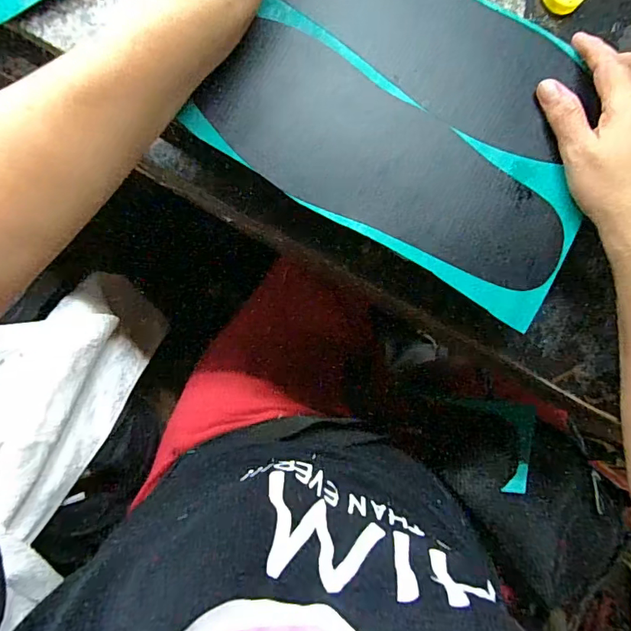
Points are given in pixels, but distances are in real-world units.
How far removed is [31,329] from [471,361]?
40.4cm

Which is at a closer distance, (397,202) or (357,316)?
(397,202)

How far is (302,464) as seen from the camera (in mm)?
321

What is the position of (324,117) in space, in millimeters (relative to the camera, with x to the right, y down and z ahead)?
(6, -129, 285)

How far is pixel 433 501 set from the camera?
0.428 metres

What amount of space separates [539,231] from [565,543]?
295 mm

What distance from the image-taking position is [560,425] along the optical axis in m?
0.434

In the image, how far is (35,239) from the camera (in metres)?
0.228

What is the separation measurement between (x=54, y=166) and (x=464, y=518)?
0.410m

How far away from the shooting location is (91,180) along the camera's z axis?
0.776 feet

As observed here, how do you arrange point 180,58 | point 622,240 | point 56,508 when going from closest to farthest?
point 180,58
point 622,240
point 56,508

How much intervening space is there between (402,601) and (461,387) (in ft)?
0.744

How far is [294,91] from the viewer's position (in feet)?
0.930

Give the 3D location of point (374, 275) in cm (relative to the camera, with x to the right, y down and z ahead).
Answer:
(5.9, -4.3, 45.7)

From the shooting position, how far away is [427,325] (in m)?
0.450

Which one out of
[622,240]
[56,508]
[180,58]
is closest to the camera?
[180,58]

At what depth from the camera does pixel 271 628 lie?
22.7 cm

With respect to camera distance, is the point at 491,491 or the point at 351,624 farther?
the point at 491,491

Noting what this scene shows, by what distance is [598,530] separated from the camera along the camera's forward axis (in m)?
0.431

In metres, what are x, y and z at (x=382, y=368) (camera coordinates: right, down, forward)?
(0.066, 0.048, 0.453)

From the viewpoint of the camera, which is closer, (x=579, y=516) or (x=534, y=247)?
(x=534, y=247)

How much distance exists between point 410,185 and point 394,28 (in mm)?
111

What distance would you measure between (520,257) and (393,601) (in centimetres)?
20.8
